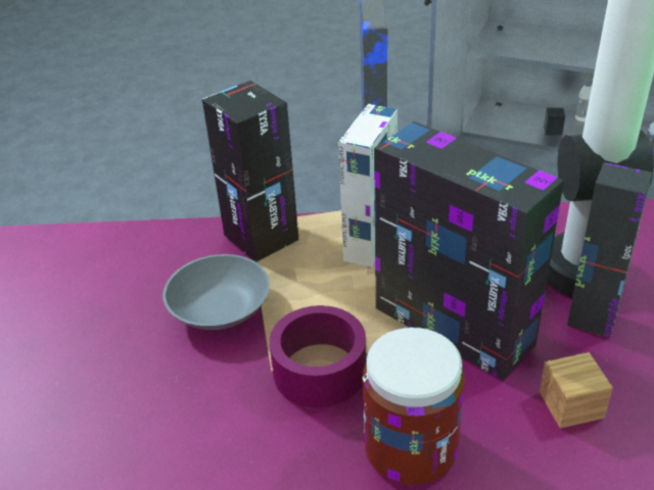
**Question:** distance from camera to the block seen at 575,390? Report lengths in m. No need to be exact.
**Answer:** 0.75

**Question:** distance from camera to the box seen at 362,181? Report lengths in m. No need to be exact.
**Answer:** 0.89

**Question:** distance from camera to the jar seen at 413,405? Report lengths in m. No need to be exact.
**Answer:** 0.66

